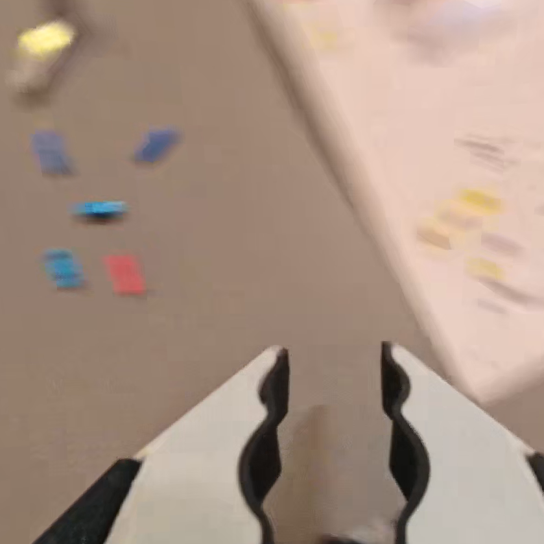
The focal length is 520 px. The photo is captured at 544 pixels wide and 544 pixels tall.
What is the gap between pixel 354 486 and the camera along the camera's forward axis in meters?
0.20

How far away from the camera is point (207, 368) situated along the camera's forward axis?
0.708 feet

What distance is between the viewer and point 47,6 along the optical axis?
0.795 ft

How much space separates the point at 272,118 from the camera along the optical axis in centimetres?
22.5

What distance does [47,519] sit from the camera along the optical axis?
0.22m

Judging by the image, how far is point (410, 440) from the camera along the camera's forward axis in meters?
0.09

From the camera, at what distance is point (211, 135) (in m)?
0.23

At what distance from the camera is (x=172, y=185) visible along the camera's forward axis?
227mm

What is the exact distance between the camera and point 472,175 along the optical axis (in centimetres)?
20.6
